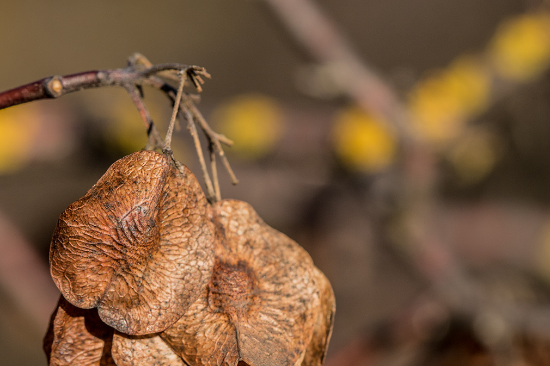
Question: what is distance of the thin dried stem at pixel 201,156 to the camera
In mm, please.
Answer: Around 116 millimetres.

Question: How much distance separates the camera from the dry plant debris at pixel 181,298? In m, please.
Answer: Around 0.117 metres.

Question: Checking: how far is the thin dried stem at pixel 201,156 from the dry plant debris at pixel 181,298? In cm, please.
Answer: Around 1.9 centimetres.

